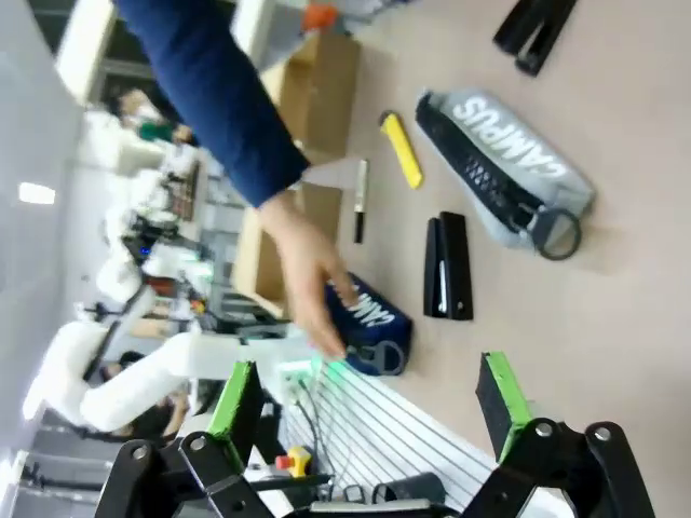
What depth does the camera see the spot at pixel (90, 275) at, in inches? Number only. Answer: 183.2
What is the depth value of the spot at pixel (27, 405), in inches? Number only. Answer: 117.5
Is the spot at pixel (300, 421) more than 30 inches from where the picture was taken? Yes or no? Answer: Yes
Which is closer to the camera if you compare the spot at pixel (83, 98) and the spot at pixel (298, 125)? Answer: spot at pixel (298, 125)
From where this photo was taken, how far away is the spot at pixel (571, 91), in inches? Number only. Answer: 12.1
